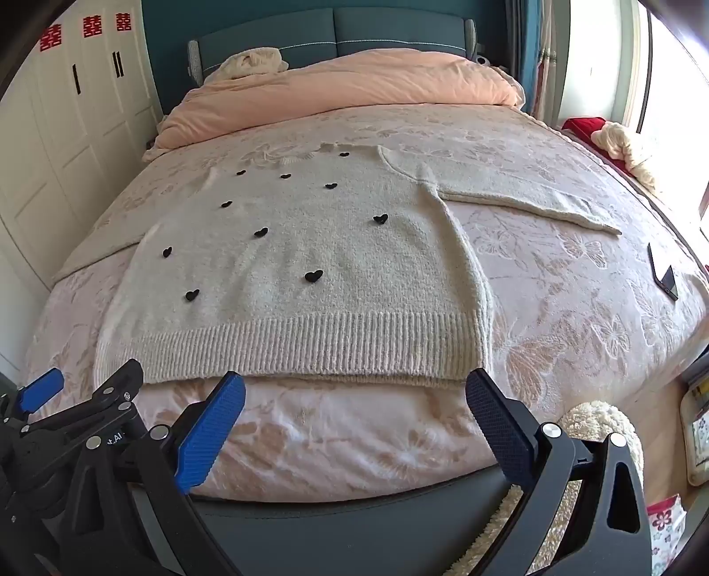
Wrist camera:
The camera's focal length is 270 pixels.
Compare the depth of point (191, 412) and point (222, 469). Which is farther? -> point (222, 469)
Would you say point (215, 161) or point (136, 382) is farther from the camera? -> point (215, 161)
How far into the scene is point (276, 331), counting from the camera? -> 252 millimetres
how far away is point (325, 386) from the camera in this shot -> 227 millimetres
